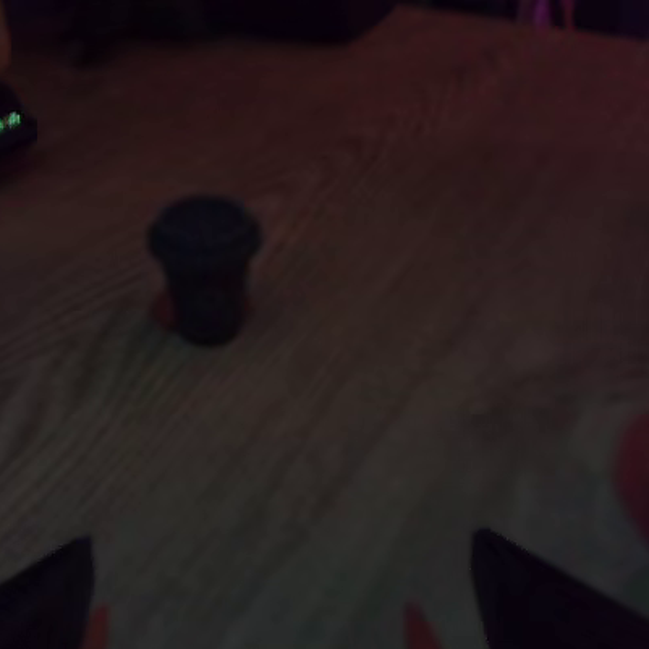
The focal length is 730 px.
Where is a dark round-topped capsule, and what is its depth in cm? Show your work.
Location: (206, 269)
Edges: (181, 337), (214, 195)
Size in pixels = √((214 − 181)² + (337 − 195)²) = 146 px
Actual size ≈ 4.7 cm
Depth = focal length × actual size / size in pixels = 730 × 4.7 / 146 = 23.5 cm
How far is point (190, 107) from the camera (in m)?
0.418
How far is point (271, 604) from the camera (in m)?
0.166
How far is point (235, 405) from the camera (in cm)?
21.9
